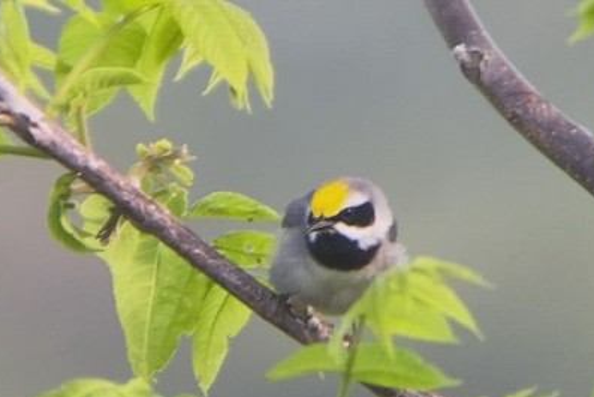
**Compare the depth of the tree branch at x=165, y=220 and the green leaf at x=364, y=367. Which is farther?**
the tree branch

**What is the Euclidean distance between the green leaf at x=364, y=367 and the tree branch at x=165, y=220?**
0.158 meters

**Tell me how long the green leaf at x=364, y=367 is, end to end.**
0.058 meters

